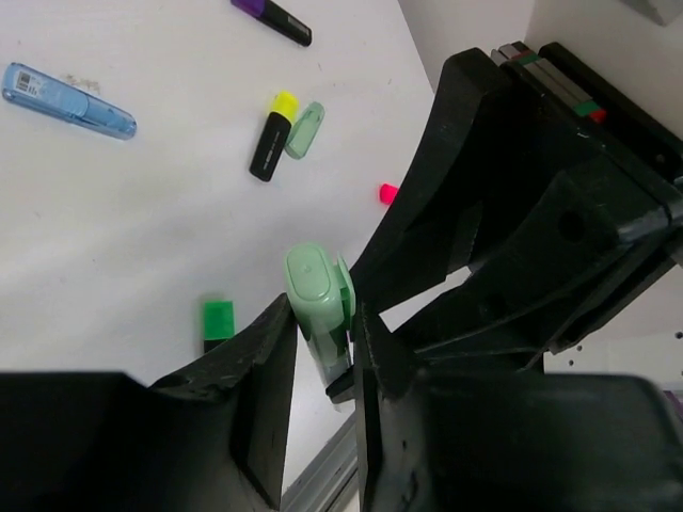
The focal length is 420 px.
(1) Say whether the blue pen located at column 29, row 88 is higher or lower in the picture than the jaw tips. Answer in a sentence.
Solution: In the picture, the blue pen located at column 29, row 88 appears higher than the jaw tips.
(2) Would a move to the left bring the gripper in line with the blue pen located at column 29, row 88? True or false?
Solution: true
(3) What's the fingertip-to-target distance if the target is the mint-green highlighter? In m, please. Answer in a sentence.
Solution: The mint-green highlighter is 0.030 m away.
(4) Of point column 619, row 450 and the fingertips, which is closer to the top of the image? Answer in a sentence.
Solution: The fingertips are closer to the top edge than point column 619, row 450.
